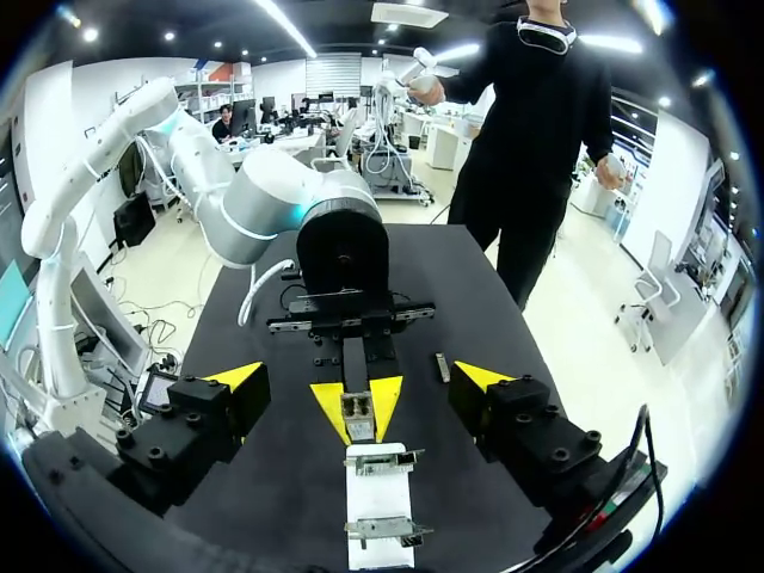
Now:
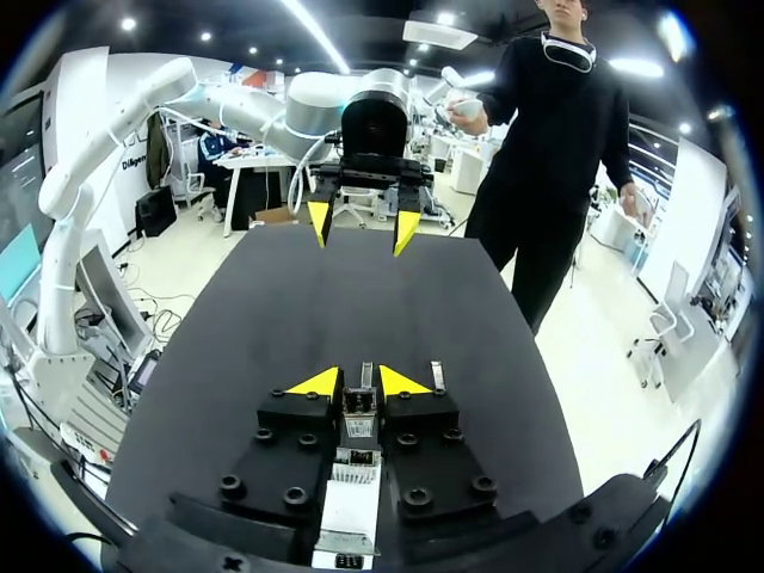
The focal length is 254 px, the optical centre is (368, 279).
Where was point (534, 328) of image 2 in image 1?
[521, 306]
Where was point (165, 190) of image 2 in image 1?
[141, 196]
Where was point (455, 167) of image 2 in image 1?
[430, 143]
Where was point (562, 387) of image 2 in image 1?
[553, 355]
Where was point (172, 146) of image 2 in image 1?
[144, 151]
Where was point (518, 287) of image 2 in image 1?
[503, 266]
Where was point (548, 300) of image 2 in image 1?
[533, 277]
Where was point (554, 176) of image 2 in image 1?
[536, 160]
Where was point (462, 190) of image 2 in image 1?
[438, 166]
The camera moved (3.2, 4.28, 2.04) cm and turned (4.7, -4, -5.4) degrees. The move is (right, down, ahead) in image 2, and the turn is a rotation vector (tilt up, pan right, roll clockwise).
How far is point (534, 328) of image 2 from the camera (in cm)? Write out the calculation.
Match in image 1: (521, 306)
Lens distortion: too large to triangulate
Estimated depth ≈ 87.3 cm
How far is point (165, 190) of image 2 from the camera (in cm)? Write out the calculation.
Match in image 1: (141, 196)
Lens distortion: too large to triangulate
Estimated depth ≈ 218.5 cm
